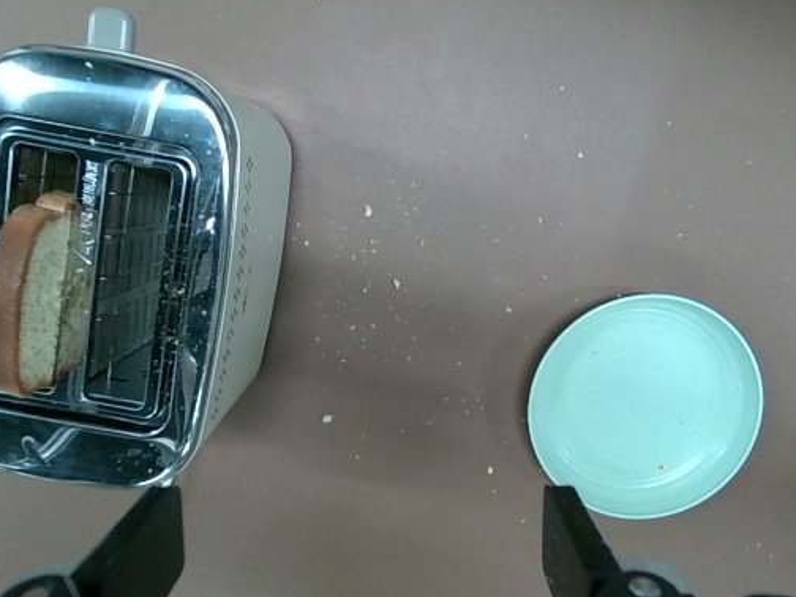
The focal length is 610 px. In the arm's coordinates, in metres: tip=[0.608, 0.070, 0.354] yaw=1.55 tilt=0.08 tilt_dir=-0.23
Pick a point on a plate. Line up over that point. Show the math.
Plate: at (645, 403)
Going straight down, the gripper lands at: (398, 271)
Error right in the image ≈ 0.213 m
Error up in the image ≈ -0.119 m
Image right, in the arm's axes = (cos(yaw), sin(yaw)) = (cos(1.55), sin(1.55)) = (0.021, 1.000)
Image up, in the arm's axes = (-sin(yaw), cos(yaw)) = (-1.000, 0.021)
Move = error right · image right + error up · image up = 0.213 · (0.021, 1.000) + (-0.119) · (-1.000, 0.021) = (0.123, 0.211) m
New position = tip + move = (0.608, 0.070) + (0.123, 0.211) = (0.731, 0.281) m
Distance to move = √(0.123² + 0.211²) = 0.244 m
Lined up before the move (within 0.02 m)? 0.244 ≥ 0.02, so no
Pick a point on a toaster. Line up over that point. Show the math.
Toaster: at (174, 166)
Going straight down, the gripper lands at: (398, 271)
Error right in the image ≈ -0.114 m
Error up in the image ≈ 0.091 m
Image right, in the arm's axes = (cos(yaw), sin(yaw)) = (cos(1.55), sin(1.55)) = (0.021, 1.000)
Image up, in the arm's axes = (-sin(yaw), cos(yaw)) = (-1.000, 0.021)
Move = error right · image right + error up · image up = -0.114 · (0.021, 1.000) + 0.091 · (-1.000, 0.021) = (-0.093, -0.112) m
New position = tip + move = (0.608, 0.070) + (-0.093, -0.112) = (0.515, -0.042) m
Distance to move = √((-0.093)² + (-0.112)²) = 0.146 m
Lined up before the move (within 0.02 m)? 0.146 ≥ 0.02, so no
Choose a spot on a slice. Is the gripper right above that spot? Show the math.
Slice: at (38, 283)
Going straight down, the gripper lands at: (398, 271)
Error right in the image ≈ -0.175 m
Error up in the image ≈ 0.033 m
Image right, in the arm's axes = (cos(yaw), sin(yaw)) = (cos(1.55), sin(1.55)) = (0.021, 1.000)
Image up, in the arm's axes = (-sin(yaw), cos(yaw)) = (-1.000, 0.021)
Move = error right · image right + error up · image up = -0.175 · (0.021, 1.000) + 0.033 · (-1.000, 0.021) = (-0.037, -0.174) m
New position = tip + move = (0.608, 0.070) + (-0.037, -0.174) = (0.571, -0.104) m
Distance to move = √((-0.037)² + (-0.174)²) = 0.178 m
Lined up (within 0.02 m)? 0.178 ≥ 0.02, so no
